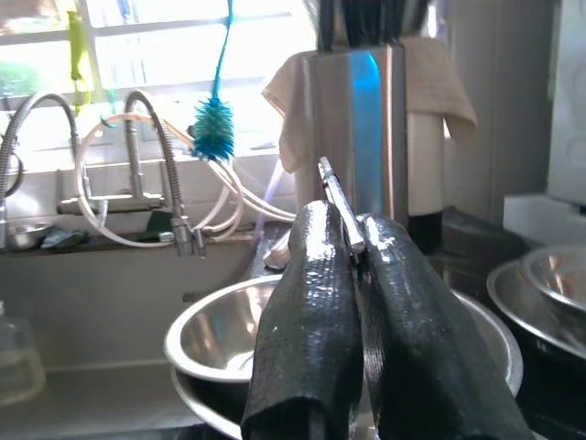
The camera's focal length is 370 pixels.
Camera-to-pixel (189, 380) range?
189 millimeters
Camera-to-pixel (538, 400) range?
195 millimeters
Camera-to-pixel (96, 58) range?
621 millimeters
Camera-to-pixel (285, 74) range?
495 millimeters
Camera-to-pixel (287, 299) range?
62 millimeters
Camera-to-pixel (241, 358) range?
236 millimeters
